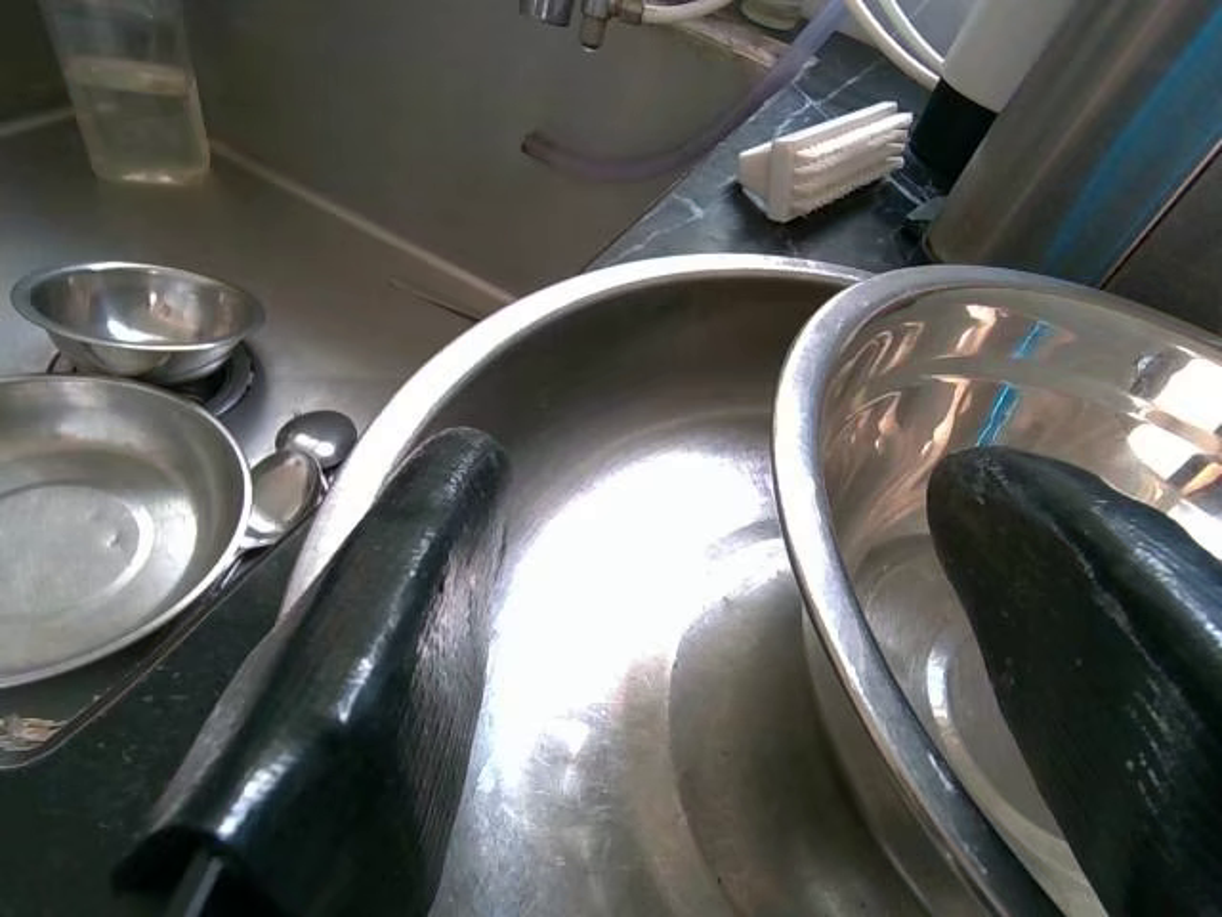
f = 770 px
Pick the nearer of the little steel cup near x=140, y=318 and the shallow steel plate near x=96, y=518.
the shallow steel plate

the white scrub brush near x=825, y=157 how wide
2.4 cm

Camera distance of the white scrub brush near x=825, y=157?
24.5 cm

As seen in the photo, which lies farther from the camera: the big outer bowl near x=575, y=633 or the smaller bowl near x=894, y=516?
the smaller bowl

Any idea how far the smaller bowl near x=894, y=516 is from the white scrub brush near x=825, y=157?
14.2 cm

